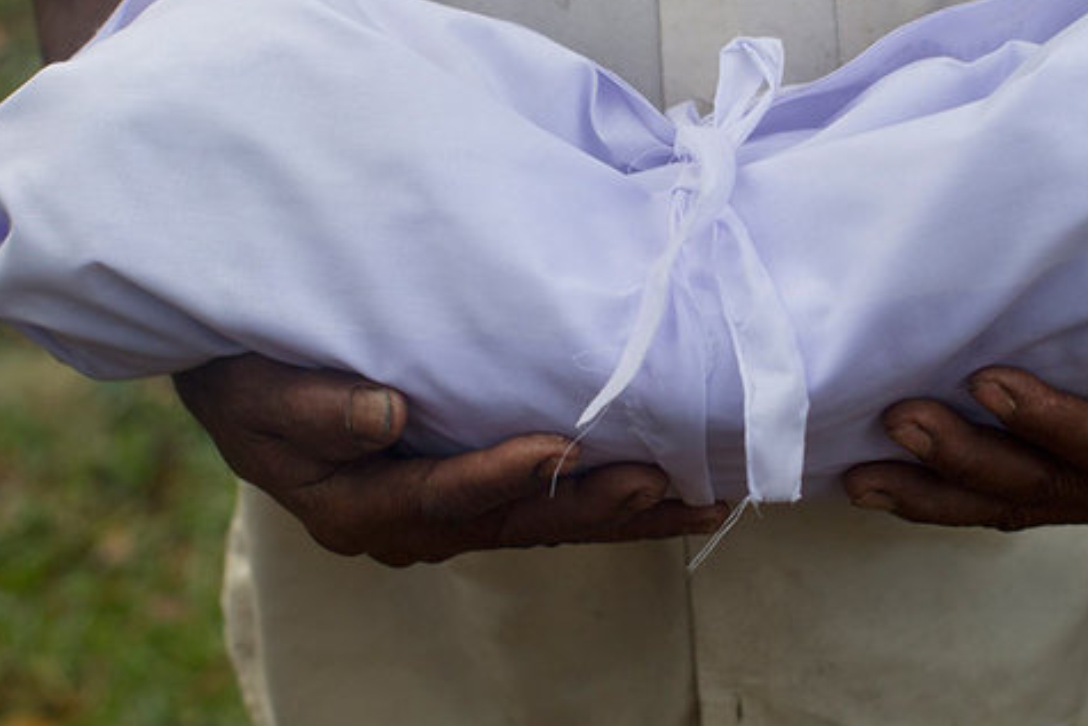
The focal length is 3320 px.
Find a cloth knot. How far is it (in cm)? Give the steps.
Pixel: (729, 269)
Edge pixels: (720, 53), (752, 498)
Size in pixels = √((752 − 720)² + (498 − 53)²) = 446 px
Physical size ≈ 13.6 cm
Distance = focal length × physical size ÷ size in pixels = 3320 × 13.6 ÷ 446 = 101.2 cm
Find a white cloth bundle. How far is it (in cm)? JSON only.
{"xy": [805, 193], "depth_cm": 101.8}
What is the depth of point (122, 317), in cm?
102.1
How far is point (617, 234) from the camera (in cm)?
102.7
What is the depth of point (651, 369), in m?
1.006
